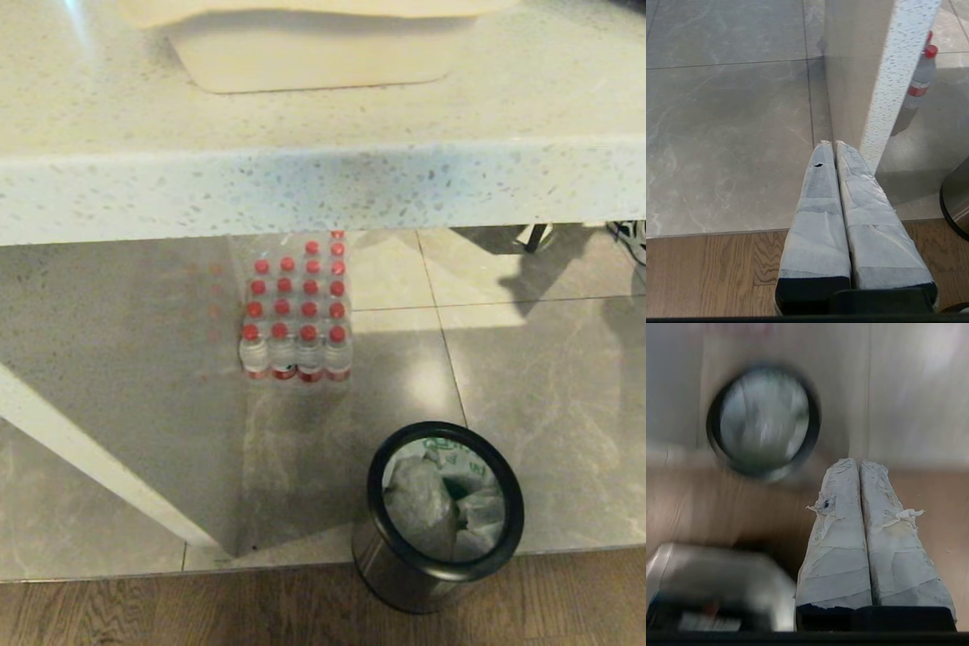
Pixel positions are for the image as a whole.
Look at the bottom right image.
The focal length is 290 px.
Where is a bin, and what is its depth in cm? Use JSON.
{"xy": [813, 428], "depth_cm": 50.1}
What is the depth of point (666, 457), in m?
0.909
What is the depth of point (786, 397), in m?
0.548
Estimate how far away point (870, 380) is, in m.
0.827
